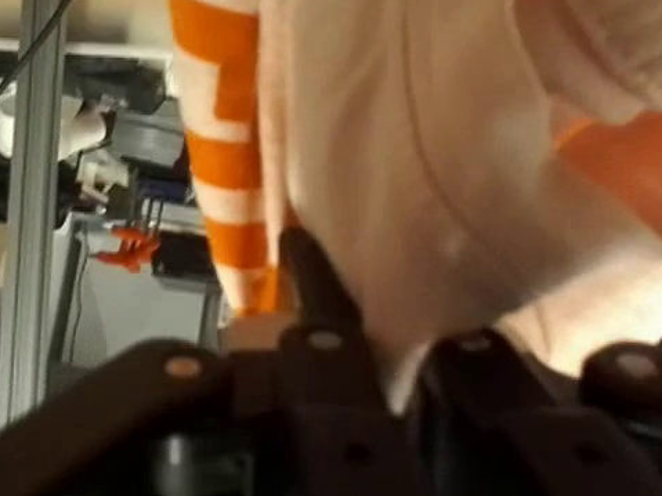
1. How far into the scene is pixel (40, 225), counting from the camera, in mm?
The camera is 1046 millimeters from pixel (40, 225).
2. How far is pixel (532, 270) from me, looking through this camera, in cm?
I'd estimate 14.8 centimeters.
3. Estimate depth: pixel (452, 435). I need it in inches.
Maybe 5.0 inches.
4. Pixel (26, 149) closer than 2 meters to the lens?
yes
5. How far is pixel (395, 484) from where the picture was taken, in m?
Looks like 0.098 meters.
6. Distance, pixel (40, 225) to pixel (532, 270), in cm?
95.9 centimeters
